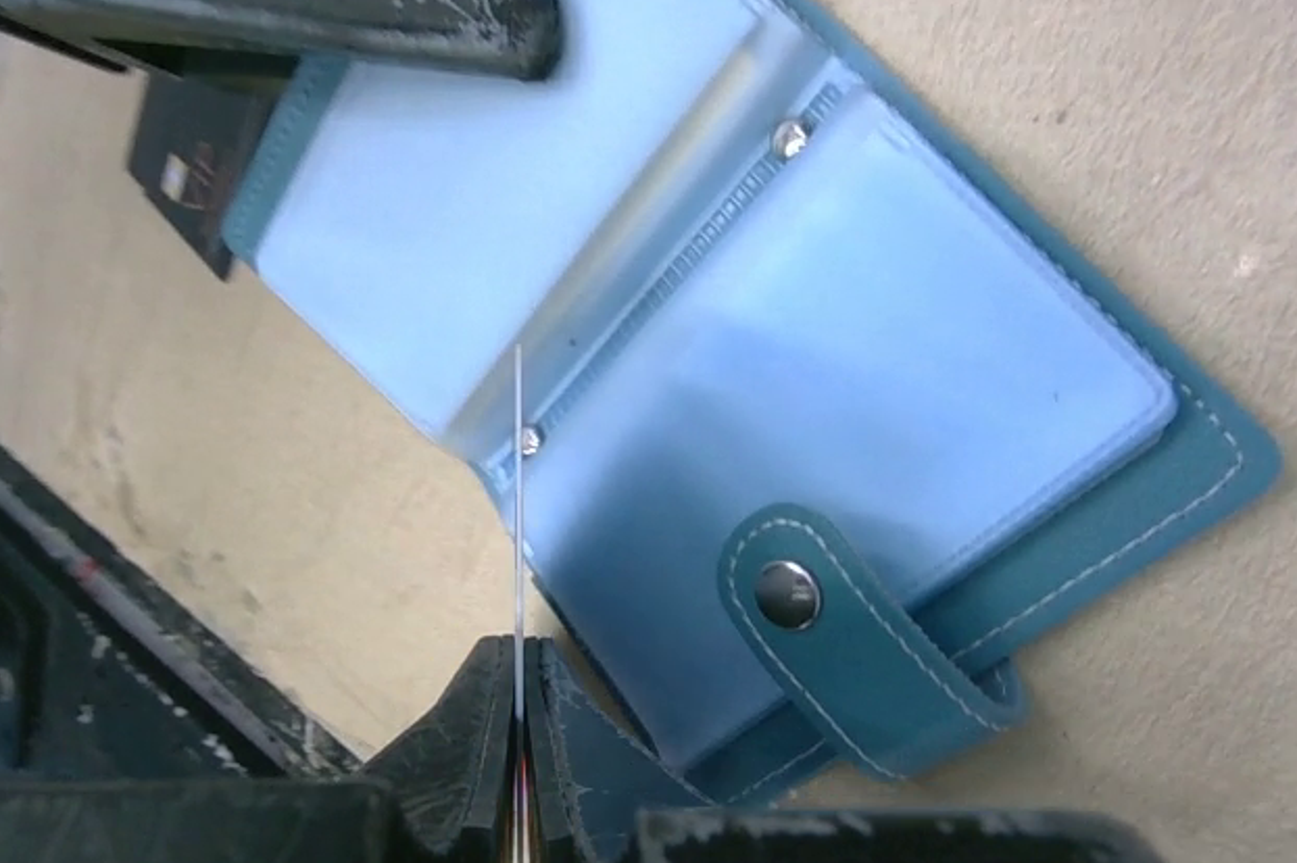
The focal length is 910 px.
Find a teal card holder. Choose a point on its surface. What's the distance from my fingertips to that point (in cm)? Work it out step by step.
Where the fingertips would meet: pixel (522, 667), depth: about 14.8 cm
Teal card holder: pixel (864, 401), depth: about 12.8 cm
Forward = object depth - fingertip depth = 12.8 - 14.8 = -2.0 cm
Right of the fingertips: about 4.9 cm
Down from the fingertips: about -4.1 cm
Straight-line distance = sqrt(forward^2 + right^2 + down^2) = sqrt((-2.0)^2 + 4.9^2 + (-4.1)^2) = 6.7 cm
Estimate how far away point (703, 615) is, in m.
0.146
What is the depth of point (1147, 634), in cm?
11.9
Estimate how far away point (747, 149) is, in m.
0.136
